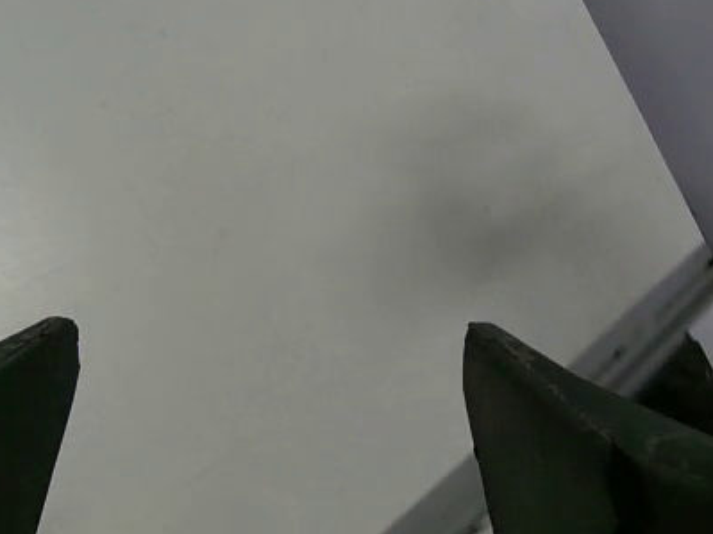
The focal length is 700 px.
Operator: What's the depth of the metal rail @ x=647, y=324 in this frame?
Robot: I'd estimate 690 mm.
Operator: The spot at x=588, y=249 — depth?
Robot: Somewhere near 653 mm.
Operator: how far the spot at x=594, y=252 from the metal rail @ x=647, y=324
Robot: Just about 96 mm.
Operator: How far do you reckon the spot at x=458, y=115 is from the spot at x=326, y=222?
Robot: They're about 184 mm apart.
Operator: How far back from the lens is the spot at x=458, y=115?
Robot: About 592 mm.
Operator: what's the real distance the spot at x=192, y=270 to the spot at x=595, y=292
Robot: 388 mm
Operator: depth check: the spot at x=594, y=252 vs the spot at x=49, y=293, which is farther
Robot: The spot at x=594, y=252, by depth.
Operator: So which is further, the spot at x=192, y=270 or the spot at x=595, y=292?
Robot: That would be the spot at x=595, y=292.
